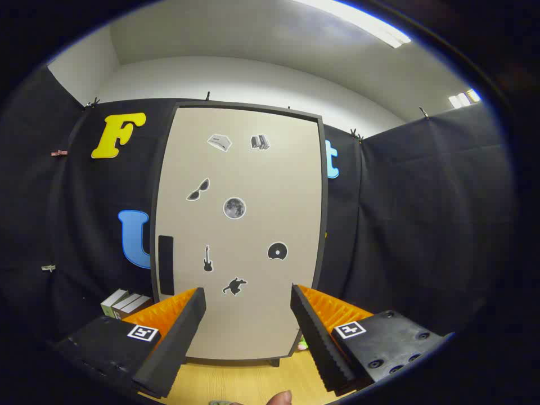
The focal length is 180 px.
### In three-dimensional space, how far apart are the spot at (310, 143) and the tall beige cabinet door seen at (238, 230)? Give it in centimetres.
29.4 centimetres

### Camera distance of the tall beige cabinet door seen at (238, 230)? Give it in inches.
14.6 inches

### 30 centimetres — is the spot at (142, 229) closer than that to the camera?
Nope

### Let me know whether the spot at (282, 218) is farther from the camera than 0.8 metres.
Nope

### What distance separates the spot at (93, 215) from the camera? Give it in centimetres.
64.7 centimetres

